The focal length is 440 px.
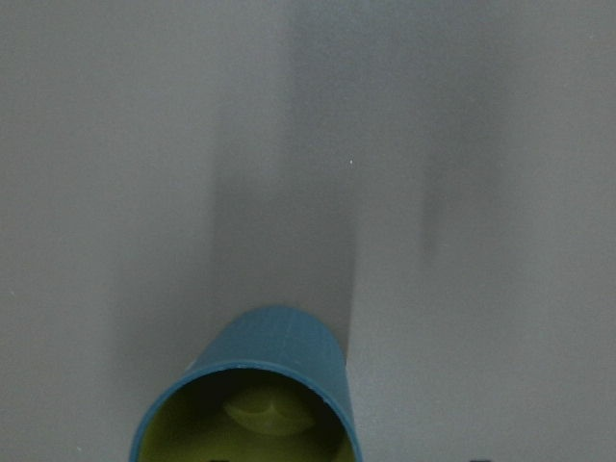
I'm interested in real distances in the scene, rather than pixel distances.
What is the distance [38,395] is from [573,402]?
31.6cm

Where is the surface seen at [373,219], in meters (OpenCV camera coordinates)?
(0.037, -0.005, 0.251)

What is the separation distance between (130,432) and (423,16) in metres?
0.296

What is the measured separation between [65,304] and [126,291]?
39 mm

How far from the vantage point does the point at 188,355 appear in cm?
26.2

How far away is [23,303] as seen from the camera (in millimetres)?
266

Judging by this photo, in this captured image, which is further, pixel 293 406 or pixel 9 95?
pixel 9 95

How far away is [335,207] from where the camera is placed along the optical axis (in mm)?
252

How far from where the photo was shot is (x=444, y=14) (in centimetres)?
24.3

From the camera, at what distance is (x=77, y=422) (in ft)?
0.885

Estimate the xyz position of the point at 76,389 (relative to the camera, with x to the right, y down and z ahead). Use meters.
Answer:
(-0.140, 0.097, 0.268)

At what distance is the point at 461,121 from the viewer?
245mm

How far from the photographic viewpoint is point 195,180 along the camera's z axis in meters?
0.255

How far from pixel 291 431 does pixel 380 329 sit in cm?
7.4

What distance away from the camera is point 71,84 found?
256 mm

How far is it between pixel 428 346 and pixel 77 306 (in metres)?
0.208

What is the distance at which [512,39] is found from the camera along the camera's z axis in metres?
0.242

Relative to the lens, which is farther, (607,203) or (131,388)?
(131,388)

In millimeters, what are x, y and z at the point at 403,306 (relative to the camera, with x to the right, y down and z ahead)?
(55, 44, 254)

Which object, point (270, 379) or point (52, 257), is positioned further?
point (52, 257)

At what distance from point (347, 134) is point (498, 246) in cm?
10.5
